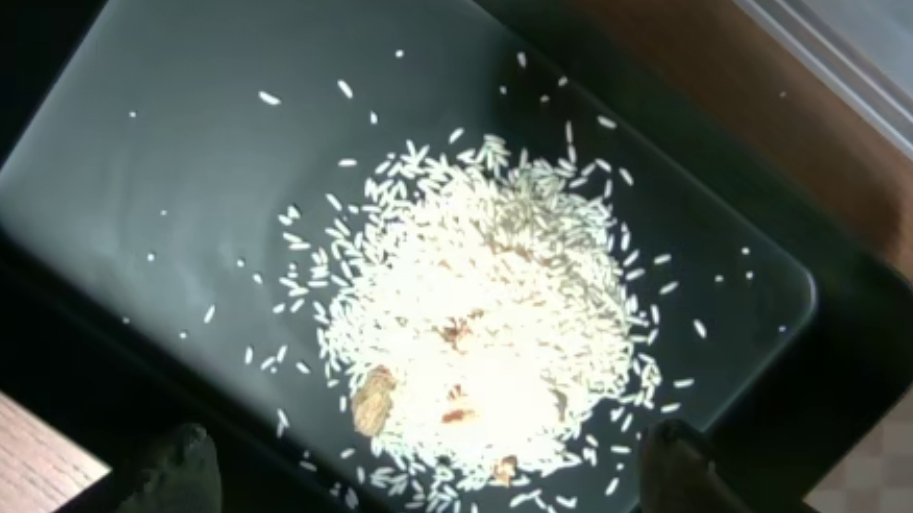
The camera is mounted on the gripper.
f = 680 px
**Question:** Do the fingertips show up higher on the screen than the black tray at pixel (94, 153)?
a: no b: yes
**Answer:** a: no

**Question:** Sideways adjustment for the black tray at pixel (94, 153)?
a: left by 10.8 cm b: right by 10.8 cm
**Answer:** a: left by 10.8 cm

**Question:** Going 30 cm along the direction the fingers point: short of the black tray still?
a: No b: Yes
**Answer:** a: No

